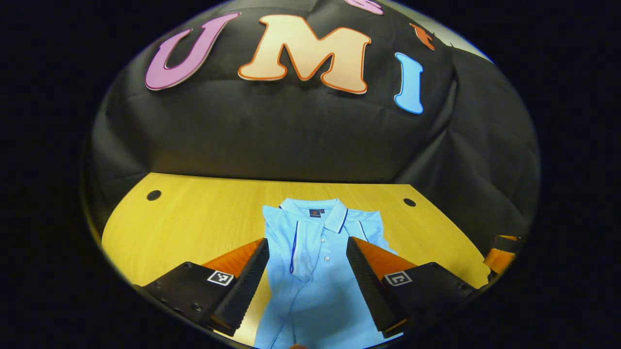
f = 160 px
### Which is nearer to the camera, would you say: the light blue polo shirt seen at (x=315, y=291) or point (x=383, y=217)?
I'd say the light blue polo shirt seen at (x=315, y=291).

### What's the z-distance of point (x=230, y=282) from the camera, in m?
It's about 0.059m away.

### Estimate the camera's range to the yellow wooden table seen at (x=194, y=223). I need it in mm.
Close to 248mm.

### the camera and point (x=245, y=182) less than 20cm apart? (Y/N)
N

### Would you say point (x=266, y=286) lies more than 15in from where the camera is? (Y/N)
N

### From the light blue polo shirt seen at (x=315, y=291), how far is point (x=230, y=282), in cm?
I'd say 18.3cm.

